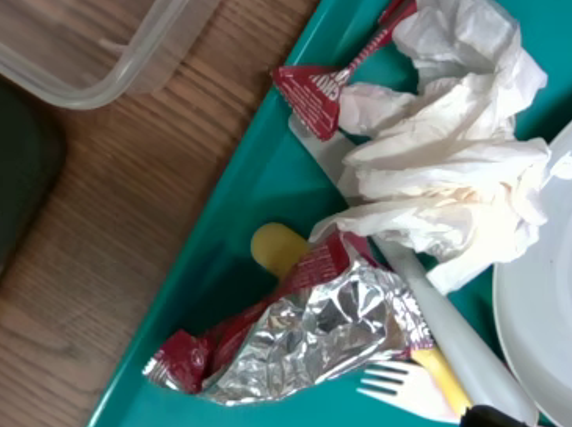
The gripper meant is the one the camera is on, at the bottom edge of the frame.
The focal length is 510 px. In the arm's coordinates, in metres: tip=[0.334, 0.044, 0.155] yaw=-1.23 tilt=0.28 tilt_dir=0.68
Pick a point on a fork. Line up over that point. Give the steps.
Fork: at (398, 383)
Going straight down, the gripper lands at: (248, 254)
Gap right in the image: about 0.076 m
Gap up in the image: about -0.062 m
Image right, in the arm's axes = (cos(yaw), sin(yaw)) = (cos(-1.23), sin(-1.23)) = (0.334, -0.942)
Image up, in the arm's axes = (-sin(yaw), cos(yaw)) = (0.942, 0.334)
Move = gap right * image right + gap up * image up = 0.076 * (0.334, -0.942) + (-0.062) * (0.942, 0.334) = (-0.033, -0.092) m
Target = tip + move = (0.334, 0.044) + (-0.033, -0.092) = (0.301, -0.048) m
Length of the move = sqrt((-0.033)^2 + (-0.092)^2) = 0.098 m
Lined up before moving (within 0.02 m)? 0.098 >= 0.02, so no
